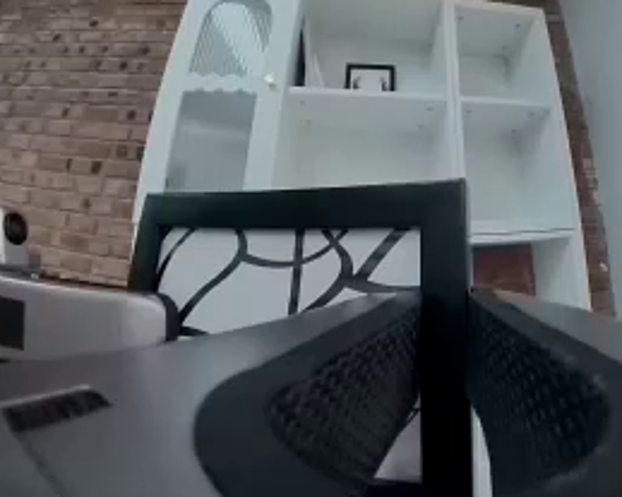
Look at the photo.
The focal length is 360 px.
Of the two, the spot at [397, 262] and the spot at [505, 154], the one nearest the camera is the spot at [397, 262].
The distance from the camera to the spot at [315, 277] comes out to 143mm.
Of the two, the spot at [618, 378] and the spot at [404, 262], the one nearest the camera is the spot at [618, 378].
The actual distance between the spot at [397, 262] and the spot at [618, 378] is close to 79mm.
The spot at [380, 219] sits 129mm from the camera.
A straight line from the spot at [404, 262] to the spot at [505, 154] would be 1042mm long.
